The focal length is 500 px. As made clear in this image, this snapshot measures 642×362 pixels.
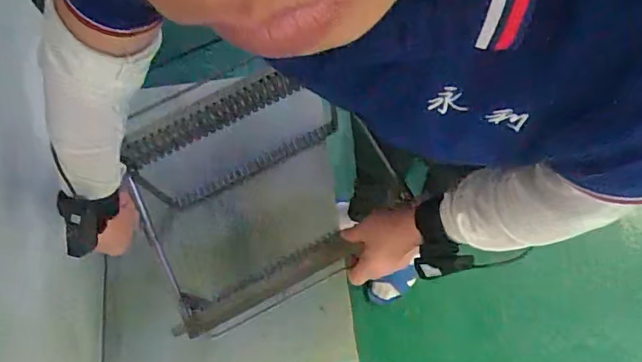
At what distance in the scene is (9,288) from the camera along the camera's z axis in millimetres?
625

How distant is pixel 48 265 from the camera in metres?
0.719

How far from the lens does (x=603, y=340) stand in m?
1.342

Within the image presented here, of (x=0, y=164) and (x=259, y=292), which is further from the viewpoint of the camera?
(x=259, y=292)

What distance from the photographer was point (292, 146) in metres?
1.015

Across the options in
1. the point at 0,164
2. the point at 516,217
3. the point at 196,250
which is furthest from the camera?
the point at 196,250

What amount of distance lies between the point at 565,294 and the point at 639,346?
21.9 centimetres

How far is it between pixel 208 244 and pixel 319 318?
9.93 inches

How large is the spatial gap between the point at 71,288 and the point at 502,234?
0.679 m

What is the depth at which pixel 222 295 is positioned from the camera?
92.6 centimetres

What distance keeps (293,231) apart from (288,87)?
0.288 metres

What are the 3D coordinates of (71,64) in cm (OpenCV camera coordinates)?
(-22.2, -10.4, 44.5)

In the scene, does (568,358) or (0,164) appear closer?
(0,164)

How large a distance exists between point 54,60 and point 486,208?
0.433m

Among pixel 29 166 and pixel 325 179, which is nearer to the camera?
pixel 29 166

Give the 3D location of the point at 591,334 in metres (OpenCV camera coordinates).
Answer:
(0.729, 0.415, 1.349)

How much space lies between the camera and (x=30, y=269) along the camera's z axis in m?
0.673

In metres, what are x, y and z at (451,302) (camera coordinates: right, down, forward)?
(0.354, 0.328, 1.353)

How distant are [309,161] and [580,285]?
0.903 metres

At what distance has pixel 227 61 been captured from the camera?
79.8cm

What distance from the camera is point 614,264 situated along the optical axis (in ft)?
4.638

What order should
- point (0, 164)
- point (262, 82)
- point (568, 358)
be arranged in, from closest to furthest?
1. point (0, 164)
2. point (262, 82)
3. point (568, 358)

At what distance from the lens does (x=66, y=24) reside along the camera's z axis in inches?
16.80
